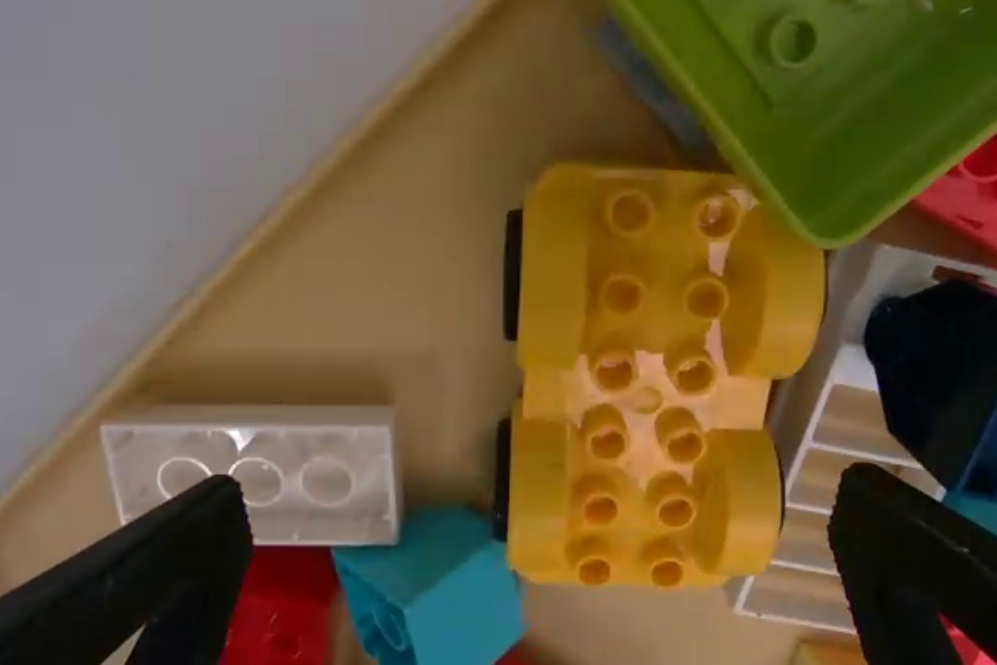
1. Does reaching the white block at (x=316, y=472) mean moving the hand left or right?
Left.
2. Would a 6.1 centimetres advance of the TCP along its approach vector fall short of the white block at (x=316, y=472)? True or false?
False.
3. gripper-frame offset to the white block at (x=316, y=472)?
Left 5.1 centimetres, then down 3.4 centimetres, then forward 4.3 centimetres.
